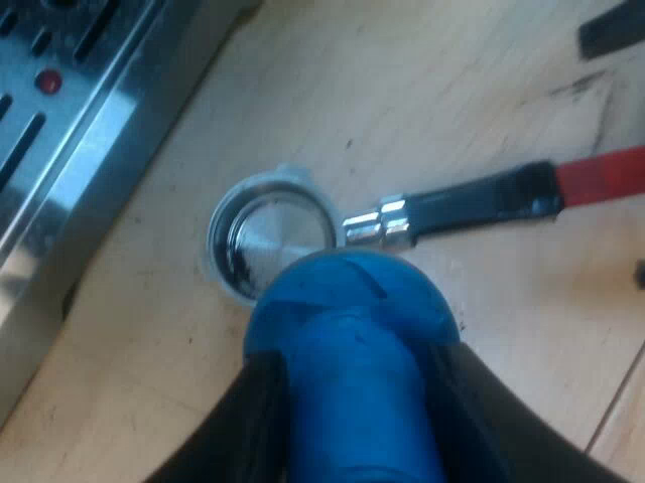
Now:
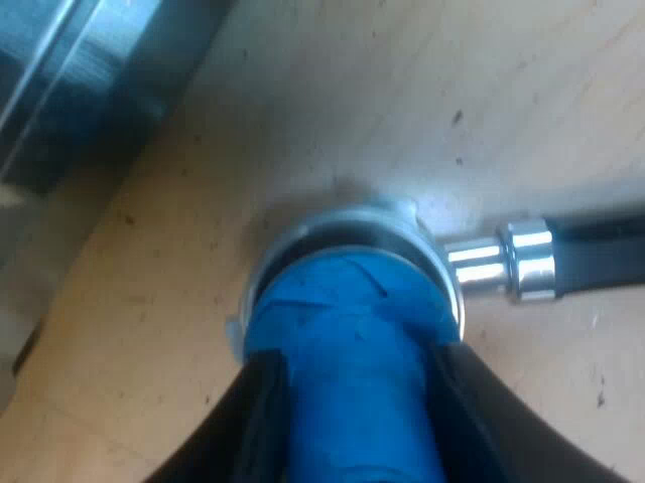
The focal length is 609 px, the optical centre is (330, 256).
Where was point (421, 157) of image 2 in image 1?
[325, 169]
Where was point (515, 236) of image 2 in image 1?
[385, 205]
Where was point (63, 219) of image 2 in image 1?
[97, 199]
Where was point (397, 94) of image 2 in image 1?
[306, 131]
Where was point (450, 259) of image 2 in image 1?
[345, 223]
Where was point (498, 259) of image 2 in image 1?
[374, 222]
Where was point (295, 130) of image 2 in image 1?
[242, 156]
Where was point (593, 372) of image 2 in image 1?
[455, 304]
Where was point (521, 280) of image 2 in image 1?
[388, 233]
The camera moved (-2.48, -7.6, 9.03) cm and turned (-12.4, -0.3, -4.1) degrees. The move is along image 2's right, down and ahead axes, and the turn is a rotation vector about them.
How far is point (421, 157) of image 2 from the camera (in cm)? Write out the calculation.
Match in image 1: (325, 169)
Lens distortion: small
Without the rotation = (325, 169) rotated by (12.4, 0.3, 4.1) degrees = (340, 28)
Shift in y = 28 − 157 = -129 px
Pixels from centre = 28 − 256 = -228 px
Depth = (focal length × move down − pixels from centre × move ahead) ÷ shift = (609 × (-7.6) − (-228) × 9.03) ÷ (-129) = (-4628.4 − (-2058.84)) ÷ (-129) = -2569.56 ÷ (-129) = 19.9 cm
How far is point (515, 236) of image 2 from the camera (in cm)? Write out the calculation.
Match in image 1: (385, 205)
Lens distortion: small
Without the rotation = (385, 205) rotated by (12.4, 0.3, 4.1) degrees = (399, 72)
Shift in y = 72 − 236 = -164 px
Pixels from centre = 72 − 256 = -184 px
Depth = (focal length × move down − pixels from centre × move ahead) ÷ shift = (609 × (-7.6) − (-184) × 9.03) ÷ (-164) = (-4628.4 − (-1661.52)) ÷ (-164) = -2966.88 ÷ (-164) = 18.1 cm
